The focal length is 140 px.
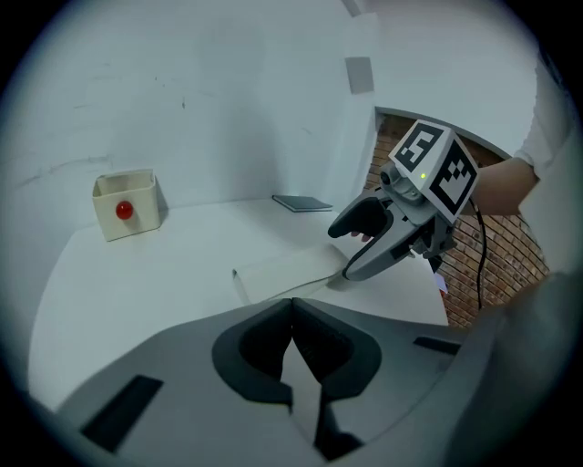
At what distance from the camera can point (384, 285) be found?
0.722 feet

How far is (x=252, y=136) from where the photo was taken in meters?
0.373

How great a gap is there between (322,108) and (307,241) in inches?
26.53

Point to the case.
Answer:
(284, 271)

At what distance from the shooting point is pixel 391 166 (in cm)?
12.9

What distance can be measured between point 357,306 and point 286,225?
24.6 cm

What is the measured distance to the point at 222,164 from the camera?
1.138 ft

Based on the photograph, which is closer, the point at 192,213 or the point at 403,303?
the point at 403,303

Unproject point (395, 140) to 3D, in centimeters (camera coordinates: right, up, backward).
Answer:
(73.3, 66.3, -73.1)

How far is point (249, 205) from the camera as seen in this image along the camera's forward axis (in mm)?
421

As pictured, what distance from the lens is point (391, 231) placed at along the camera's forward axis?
0.410 ft

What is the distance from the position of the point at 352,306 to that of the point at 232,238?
0.233m

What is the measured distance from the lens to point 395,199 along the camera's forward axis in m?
0.134

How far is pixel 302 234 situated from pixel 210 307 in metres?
0.247

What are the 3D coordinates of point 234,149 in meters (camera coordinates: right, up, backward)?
(-0.170, 0.247, -0.351)

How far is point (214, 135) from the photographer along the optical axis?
11.44 inches

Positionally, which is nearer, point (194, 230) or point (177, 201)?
point (194, 230)

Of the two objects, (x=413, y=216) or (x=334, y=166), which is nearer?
(x=413, y=216)
